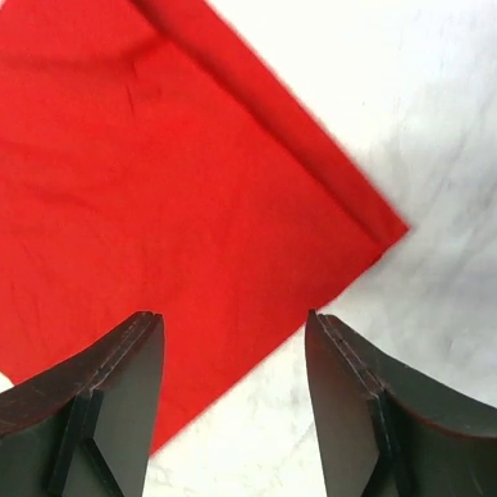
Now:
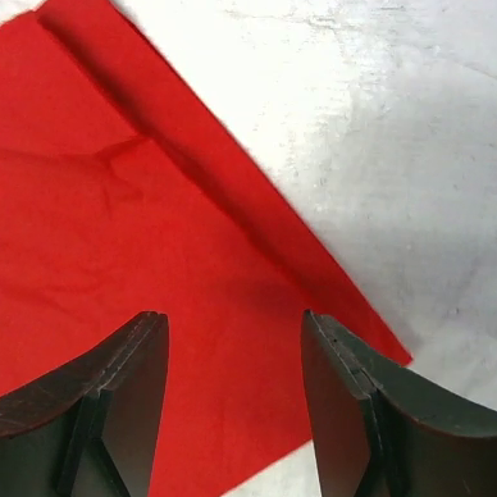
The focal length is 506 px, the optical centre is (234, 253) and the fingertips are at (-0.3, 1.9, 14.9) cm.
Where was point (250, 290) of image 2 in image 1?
[263, 175]
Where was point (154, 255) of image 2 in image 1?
[174, 148]
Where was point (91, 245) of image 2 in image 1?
[116, 144]
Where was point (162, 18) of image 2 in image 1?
out of view
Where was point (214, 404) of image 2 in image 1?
[230, 288]
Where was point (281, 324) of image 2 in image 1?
[292, 205]
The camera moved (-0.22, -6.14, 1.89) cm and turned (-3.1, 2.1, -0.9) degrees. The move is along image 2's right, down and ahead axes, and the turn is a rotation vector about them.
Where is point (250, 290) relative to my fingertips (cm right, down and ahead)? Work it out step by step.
In image 1: (263, 175)
Lens distortion: small
Without the rotation = (263, 175) rotated by (3.1, -2.1, 0.9) degrees = (246, 147)
Parallax in y = 147 - 290 = -143 px
Pixels from centre = 147 - 253 = -106 px
Depth = (focal length × move down - pixels from centre × move ahead) / parallax = (506 × (-6.14) - (-106) × 1.89) / (-143) = (-3106.84 - (-200.34)) / (-143) = -2906.5 / (-143) = 20.3 cm
Right of the camera = (x - centre x) × depth / focal length = (250 - 234) × 20.3 / 506 = 0.6 cm
Down from the camera = (y - centre y) × depth / focal length = (290 - 253) × 20.3 / 506 = 1.5 cm
From the fingertips = (right, down, depth) - fingertips = (0.6, 1.5, 20.3) - (-0.3, 1.9, 14.9) = (0.9, -0.4, 5.4) cm
Between the fingers? no
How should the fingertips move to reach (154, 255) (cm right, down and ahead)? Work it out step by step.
In image 1: (174, 148)
Lens distortion: small
Without the rotation = (174, 148) rotated by (3.1, -2.1, 0.9) degrees = (156, 117)
Parallax in y = 117 - 255 = -138 px
Pixels from centre = 117 - 253 = -136 px
Depth = (focal length × move down - pixels from centre × move ahead) / parallax = (506 × (-6.14) - (-136) × 1.89) / (-138) = (-3106.84 - (-257.04)) / (-138) = -2849.8 / (-138) = 20.7 cm
Right of the camera = (x - centre x) × depth / focal length = (154 - 234) × 20.7 / 506 = -3.3 cm
Down from the camera = (y - centre y) × depth / focal length = (255 - 253) × 20.7 / 506 = 0.1 cm
From the fingertips = (right, down, depth) - fingertips = (-3.3, 0.1, 20.7) - (-0.3, 1.9, 14.9) = (-3.0, -1.8, 5.8) cm
Between the fingers? no
